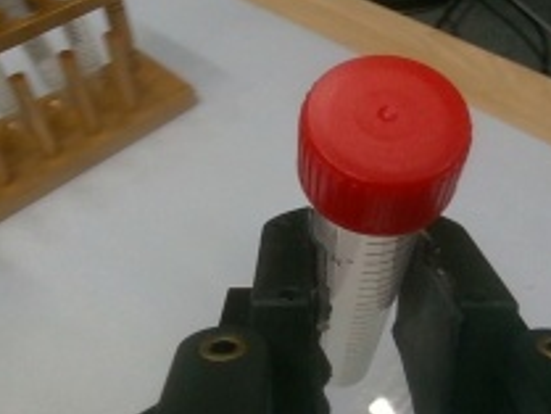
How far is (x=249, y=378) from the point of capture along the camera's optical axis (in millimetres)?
65

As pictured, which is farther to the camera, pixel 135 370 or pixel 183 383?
pixel 135 370

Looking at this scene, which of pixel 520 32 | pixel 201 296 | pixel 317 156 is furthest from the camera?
pixel 520 32

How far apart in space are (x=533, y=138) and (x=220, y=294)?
23.1cm

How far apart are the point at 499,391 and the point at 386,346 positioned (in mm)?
211

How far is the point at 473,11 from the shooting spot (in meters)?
1.625

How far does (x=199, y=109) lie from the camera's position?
15.99 inches

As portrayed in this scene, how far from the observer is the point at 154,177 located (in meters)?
0.364

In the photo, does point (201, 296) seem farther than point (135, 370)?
Yes

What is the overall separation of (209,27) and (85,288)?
254 mm

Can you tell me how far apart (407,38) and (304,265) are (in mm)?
447

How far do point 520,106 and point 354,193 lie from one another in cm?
41.2

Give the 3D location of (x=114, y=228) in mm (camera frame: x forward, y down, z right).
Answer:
(339, 13, -93)

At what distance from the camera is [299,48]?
1.474 feet

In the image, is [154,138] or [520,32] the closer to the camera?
[154,138]

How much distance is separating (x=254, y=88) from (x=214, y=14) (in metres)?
0.106

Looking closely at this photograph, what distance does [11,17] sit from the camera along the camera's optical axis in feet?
1.083

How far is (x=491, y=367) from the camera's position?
2.90 inches

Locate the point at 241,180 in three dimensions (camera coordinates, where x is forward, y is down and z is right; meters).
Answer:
(0.359, -0.016, -0.021)

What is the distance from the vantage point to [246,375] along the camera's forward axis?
0.065 meters

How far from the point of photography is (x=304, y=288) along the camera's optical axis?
0.078 meters

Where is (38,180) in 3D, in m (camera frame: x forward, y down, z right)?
(0.348, -0.015, -0.140)

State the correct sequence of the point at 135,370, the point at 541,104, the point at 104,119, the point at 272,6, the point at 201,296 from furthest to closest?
the point at 272,6 > the point at 541,104 > the point at 104,119 > the point at 201,296 > the point at 135,370
